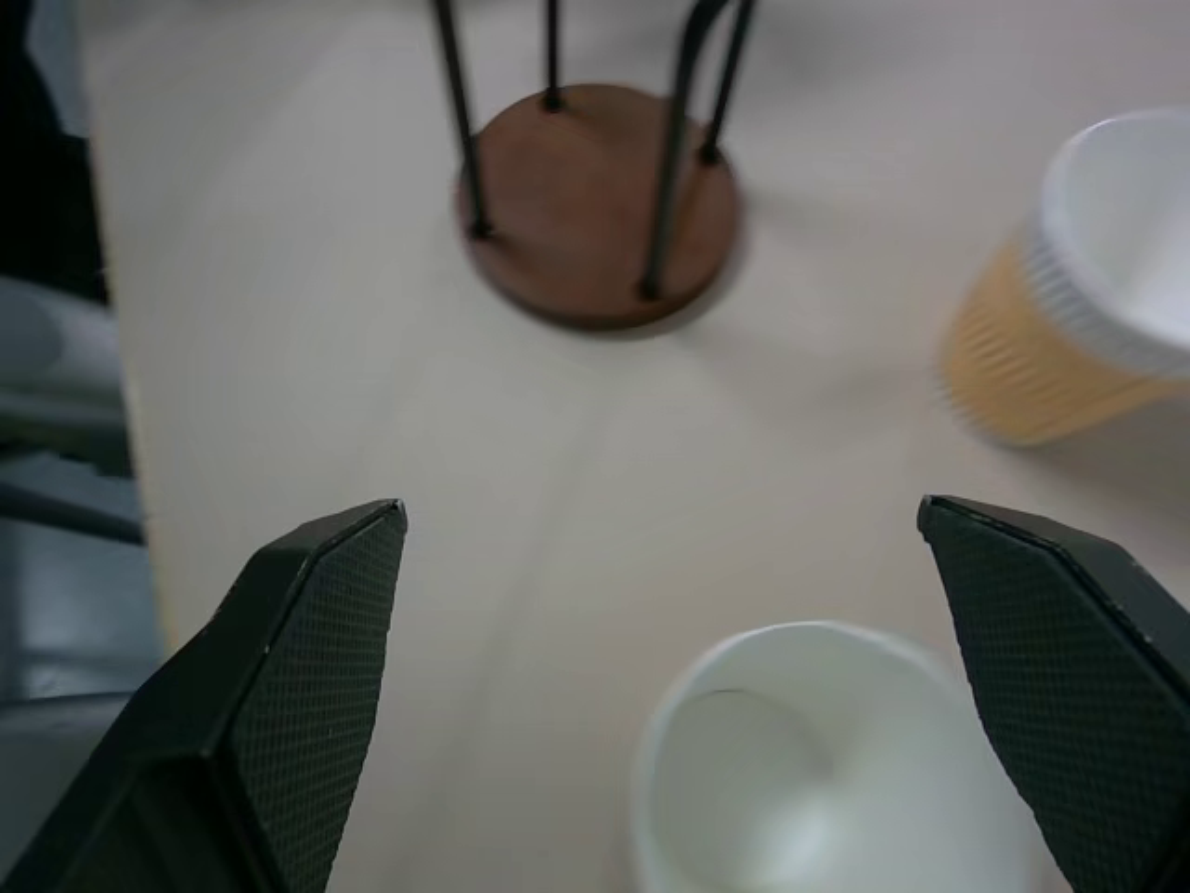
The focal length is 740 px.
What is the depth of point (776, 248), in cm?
27.8
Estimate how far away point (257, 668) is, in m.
0.06
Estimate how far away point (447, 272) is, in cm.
27.0
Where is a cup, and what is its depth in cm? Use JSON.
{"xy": [1068, 335], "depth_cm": 18.2}
